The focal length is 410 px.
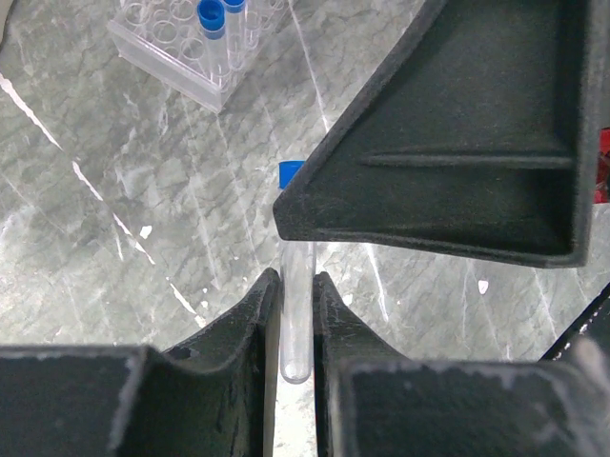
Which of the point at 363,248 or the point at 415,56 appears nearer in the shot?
the point at 415,56

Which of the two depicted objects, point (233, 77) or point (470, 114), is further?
point (233, 77)

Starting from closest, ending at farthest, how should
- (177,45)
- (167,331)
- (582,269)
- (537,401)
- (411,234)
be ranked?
(537,401), (411,234), (167,331), (177,45), (582,269)

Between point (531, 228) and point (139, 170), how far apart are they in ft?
0.80

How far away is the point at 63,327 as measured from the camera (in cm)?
25.3

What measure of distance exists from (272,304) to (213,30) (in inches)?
6.36

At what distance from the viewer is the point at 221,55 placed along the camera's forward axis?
283 mm

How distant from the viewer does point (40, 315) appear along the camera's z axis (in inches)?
9.91

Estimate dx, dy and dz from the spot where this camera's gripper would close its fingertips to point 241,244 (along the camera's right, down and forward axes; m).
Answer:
(-0.040, -0.008, 0.129)

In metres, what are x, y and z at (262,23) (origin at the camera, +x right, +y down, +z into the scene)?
(-0.030, -0.149, 0.299)

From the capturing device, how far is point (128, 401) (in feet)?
0.11

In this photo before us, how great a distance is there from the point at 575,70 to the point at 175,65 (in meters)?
0.24

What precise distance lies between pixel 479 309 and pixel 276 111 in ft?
0.68

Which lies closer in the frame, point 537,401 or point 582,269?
point 537,401

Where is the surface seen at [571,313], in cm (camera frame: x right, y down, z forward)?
(21.0, 6.7, 31.6)

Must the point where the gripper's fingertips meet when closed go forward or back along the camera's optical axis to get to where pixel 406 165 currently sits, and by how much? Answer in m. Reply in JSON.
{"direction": "back", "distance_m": 0.052}

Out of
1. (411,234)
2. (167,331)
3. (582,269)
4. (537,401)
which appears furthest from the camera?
(582,269)

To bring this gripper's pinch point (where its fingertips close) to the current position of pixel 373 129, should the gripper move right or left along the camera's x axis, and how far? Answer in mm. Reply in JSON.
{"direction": "right", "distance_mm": 18}

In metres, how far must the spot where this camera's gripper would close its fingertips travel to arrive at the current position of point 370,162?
0.06

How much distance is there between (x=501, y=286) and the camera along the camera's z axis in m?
0.31

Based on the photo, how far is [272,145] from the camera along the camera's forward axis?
289 millimetres

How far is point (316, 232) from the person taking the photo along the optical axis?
0.12 metres

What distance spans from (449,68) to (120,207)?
236mm

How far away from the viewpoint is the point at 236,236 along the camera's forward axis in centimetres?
27.8

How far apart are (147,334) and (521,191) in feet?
0.78

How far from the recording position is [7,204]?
25.6 cm

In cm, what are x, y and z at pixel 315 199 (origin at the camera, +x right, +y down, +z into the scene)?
(0.3, -0.8, 11.2)
